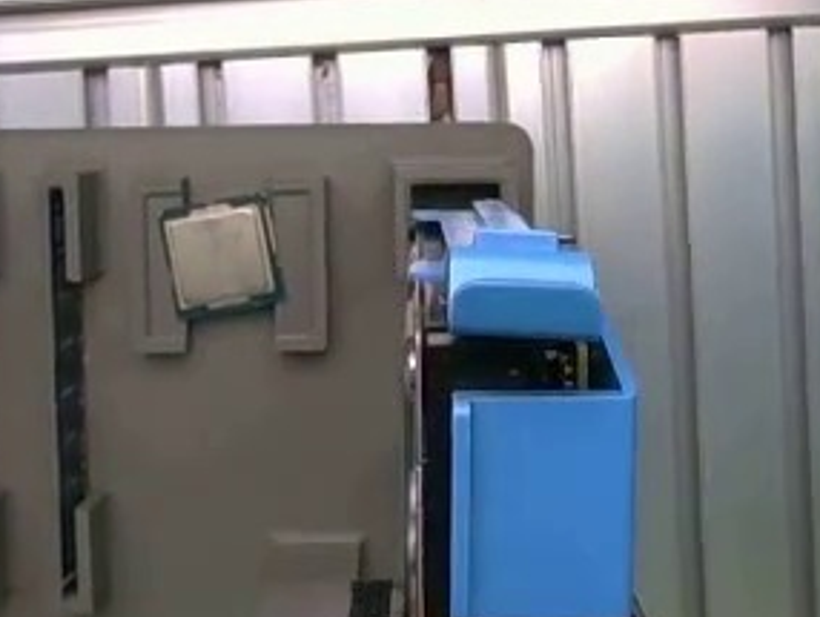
Q1. Find the depth of the grey parts holder. Give it in cm. Answer in a sentence.
A1. That's 39.1 cm.

Q2. Quick one: is the small square chip under 2.1 cm wide?
A2. No

Q3. Quick check: how far is the small square chip near (219,245) from the grey parts holder near (156,463) in cm? Tell me briefly.
A3. Best guess: 8.2 cm.

